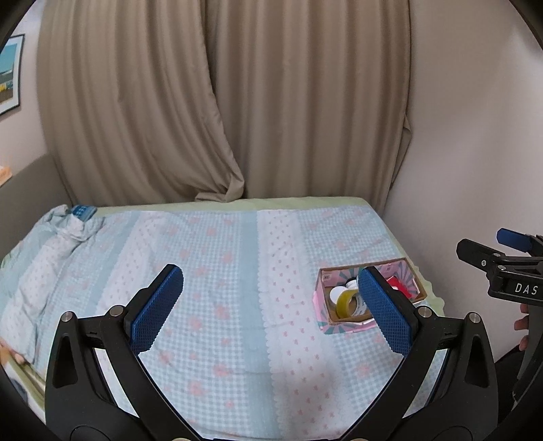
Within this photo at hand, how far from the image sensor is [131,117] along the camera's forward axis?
2.458 feet

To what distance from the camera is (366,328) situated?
0.47m

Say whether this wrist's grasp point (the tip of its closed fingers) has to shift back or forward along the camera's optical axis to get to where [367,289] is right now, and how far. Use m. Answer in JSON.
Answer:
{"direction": "back", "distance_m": 0.034}

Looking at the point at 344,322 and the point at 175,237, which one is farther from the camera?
the point at 175,237

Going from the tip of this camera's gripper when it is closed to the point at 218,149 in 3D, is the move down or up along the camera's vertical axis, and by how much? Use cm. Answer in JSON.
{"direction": "up", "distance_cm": 29.7}

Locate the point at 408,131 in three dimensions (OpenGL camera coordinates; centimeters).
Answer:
(67.6, 38.4, -80.9)

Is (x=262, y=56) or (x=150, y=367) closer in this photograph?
(x=150, y=367)

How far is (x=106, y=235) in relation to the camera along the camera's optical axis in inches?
29.09

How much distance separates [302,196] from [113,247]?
3.150 ft

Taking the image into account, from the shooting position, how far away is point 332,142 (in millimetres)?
966

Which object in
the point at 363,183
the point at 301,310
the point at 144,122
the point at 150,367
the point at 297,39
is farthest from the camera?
the point at 363,183

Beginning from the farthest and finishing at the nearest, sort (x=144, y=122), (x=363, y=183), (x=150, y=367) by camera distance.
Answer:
1. (x=363, y=183)
2. (x=144, y=122)
3. (x=150, y=367)

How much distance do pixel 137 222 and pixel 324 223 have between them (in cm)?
85.2

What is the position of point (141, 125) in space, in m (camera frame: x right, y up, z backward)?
(-0.614, 0.399, -0.790)

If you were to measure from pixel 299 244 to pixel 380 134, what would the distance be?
699mm

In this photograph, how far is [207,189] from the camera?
1.02 metres

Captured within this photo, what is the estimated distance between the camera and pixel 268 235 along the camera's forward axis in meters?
0.81

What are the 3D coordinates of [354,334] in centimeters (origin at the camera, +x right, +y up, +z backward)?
(23.1, -34.9, -47.1)

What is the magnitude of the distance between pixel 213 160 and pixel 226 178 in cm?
11.0

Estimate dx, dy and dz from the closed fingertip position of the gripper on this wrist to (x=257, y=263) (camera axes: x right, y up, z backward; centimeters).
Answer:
(-4.7, -15.0, -56.9)

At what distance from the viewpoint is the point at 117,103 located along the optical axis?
0.67 m

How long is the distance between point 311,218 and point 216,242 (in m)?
0.41

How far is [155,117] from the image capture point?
75.3 centimetres

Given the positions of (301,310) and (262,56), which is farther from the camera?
(262,56)

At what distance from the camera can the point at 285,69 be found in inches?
29.38

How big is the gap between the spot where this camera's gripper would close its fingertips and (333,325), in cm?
43.5

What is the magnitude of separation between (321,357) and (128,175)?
1116mm
